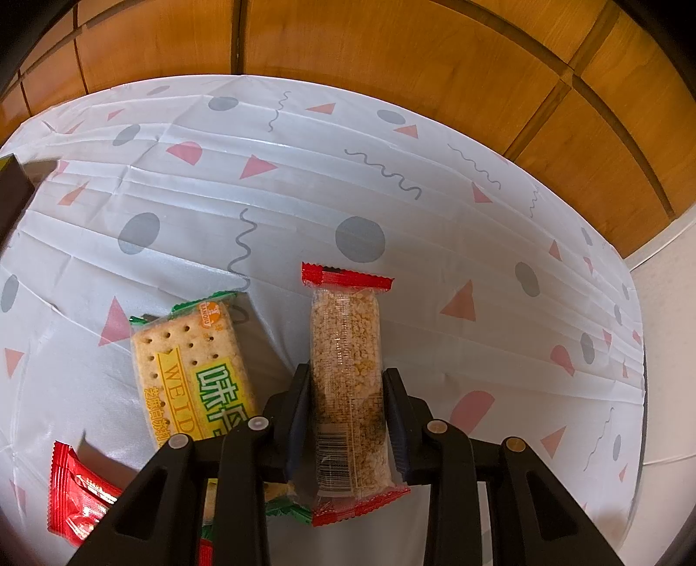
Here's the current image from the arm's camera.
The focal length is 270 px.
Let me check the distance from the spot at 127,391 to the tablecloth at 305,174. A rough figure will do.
roughly 16 cm
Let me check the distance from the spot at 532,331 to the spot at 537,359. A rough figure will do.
roughly 2 cm
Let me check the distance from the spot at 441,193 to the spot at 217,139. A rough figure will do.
roughly 18 cm
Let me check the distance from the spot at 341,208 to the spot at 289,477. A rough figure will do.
roughly 14 cm
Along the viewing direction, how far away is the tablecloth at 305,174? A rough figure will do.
It's roughly 16 cm from the lens.
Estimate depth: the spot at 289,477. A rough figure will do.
Approximately 6 cm.
